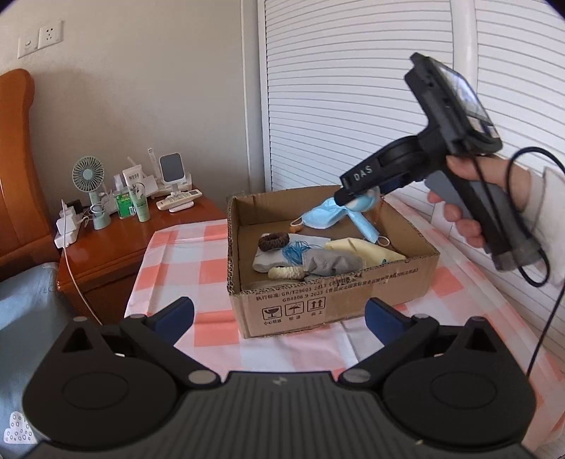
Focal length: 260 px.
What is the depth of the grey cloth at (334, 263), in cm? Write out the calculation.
Real size ≈ 8.4 cm
Edges: (302, 260), (364, 266)
Apparent size = √((364 − 302)² + (266 − 260)²) = 62 px
Distance from the camera = focal length × real size ÷ apparent size = 260 × 8.4 ÷ 62 = 35.2 cm
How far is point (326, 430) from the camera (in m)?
0.042
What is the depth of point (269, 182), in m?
1.131
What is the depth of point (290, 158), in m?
0.945
